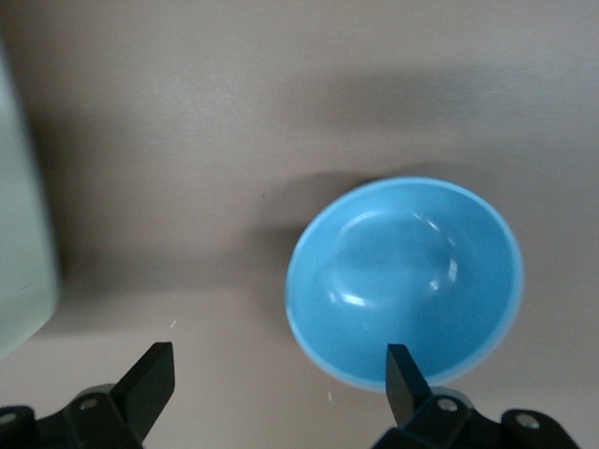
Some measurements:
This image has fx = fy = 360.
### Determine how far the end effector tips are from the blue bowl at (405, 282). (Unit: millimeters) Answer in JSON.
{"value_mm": 124}

